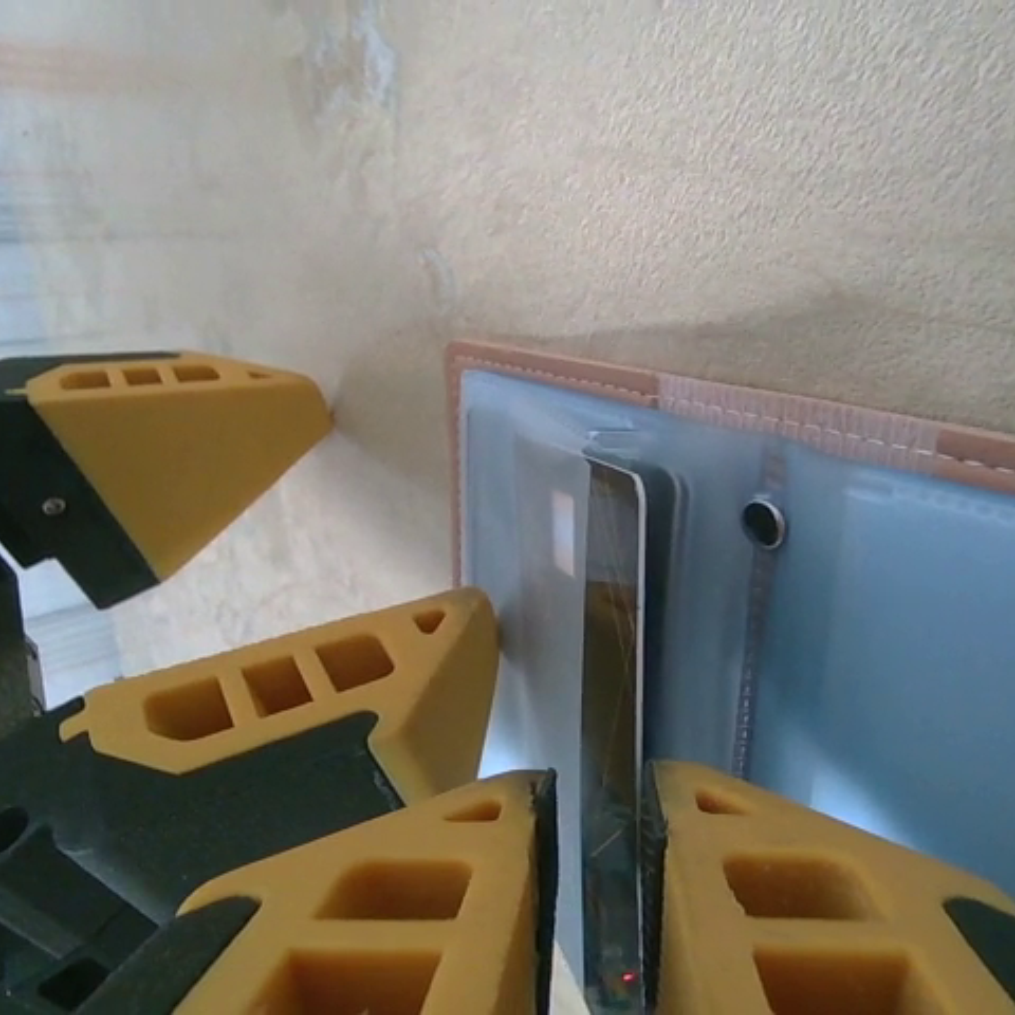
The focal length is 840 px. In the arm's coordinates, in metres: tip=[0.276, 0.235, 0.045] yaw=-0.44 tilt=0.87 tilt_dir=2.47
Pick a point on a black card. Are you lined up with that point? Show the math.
Black card: at (616, 614)
Going straight down, the gripper lands at: (781, 705)
Offset right in the image ≈ -0.019 m
Offset up in the image ≈ 0.011 m
Image right, in the arm's axes = (cos(yaw), sin(yaw)) = (cos(-0.44), sin(-0.44)) = (0.905, -0.426)
Image up, in the arm's axes = (-sin(yaw), cos(yaw)) = (0.426, 0.905)
Move = offset right × image right + offset up × image up = -0.019 × (0.905, -0.426) + 0.011 × (0.426, 0.905) = (-0.013, 0.018) m
New position = tip + move = (0.276, 0.235) + (-0.013, 0.018) = (0.263, 0.253) m
Length of the move = √((-0.013)² + 0.018²) = 0.022 m
Lined up (within 0.02 m)? 0.022 ≥ 0.02, so no
